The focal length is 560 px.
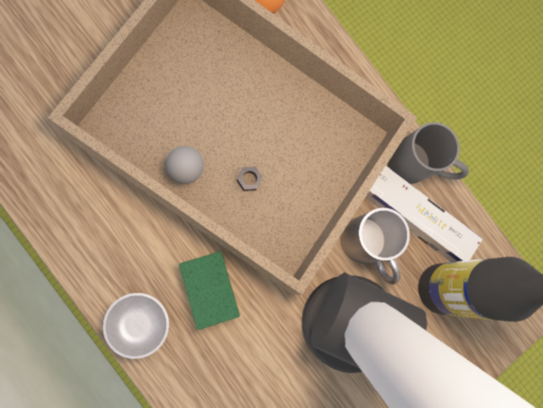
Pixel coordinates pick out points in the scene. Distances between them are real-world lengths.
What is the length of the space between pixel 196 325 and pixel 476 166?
4.479ft

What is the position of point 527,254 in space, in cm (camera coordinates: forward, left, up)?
(181.9, -83.3, -16.4)

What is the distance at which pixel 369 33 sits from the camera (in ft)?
6.080

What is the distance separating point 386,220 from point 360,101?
0.592 ft

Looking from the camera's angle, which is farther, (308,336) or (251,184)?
(251,184)

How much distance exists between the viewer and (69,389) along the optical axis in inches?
43.11

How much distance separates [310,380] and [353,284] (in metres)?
0.190

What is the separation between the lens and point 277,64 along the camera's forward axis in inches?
33.49

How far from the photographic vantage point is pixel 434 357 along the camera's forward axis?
1.480 ft

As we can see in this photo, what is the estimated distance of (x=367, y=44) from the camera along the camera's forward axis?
6.058 ft

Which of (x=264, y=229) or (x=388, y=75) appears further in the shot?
(x=388, y=75)

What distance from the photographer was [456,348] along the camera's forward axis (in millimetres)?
830

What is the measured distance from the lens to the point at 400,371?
0.464 metres

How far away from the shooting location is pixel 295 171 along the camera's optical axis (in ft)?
2.724

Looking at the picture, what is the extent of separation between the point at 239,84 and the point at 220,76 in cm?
3.2

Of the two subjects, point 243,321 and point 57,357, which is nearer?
point 243,321

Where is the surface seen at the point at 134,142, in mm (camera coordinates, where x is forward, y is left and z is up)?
(801, 196, 88)
